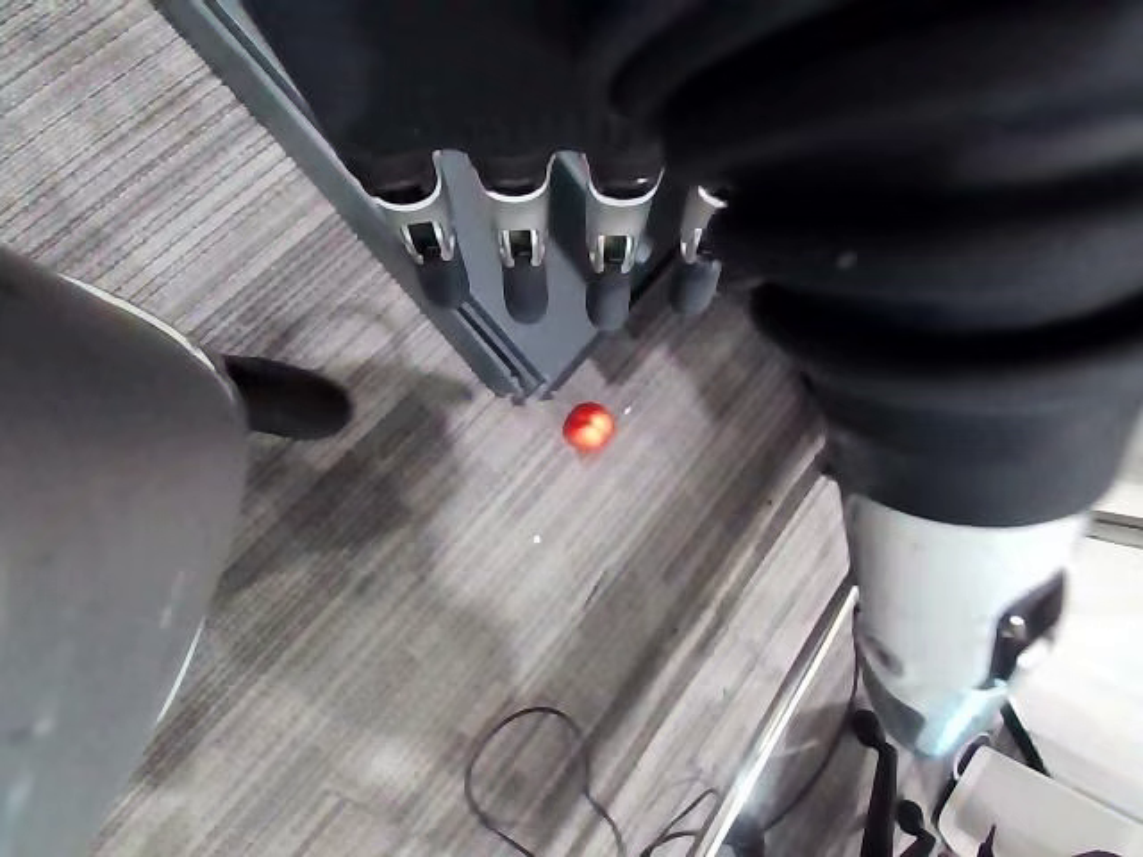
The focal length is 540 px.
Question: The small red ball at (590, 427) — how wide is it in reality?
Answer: 5.6 centimetres

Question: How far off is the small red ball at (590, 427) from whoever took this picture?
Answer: 64.6 centimetres

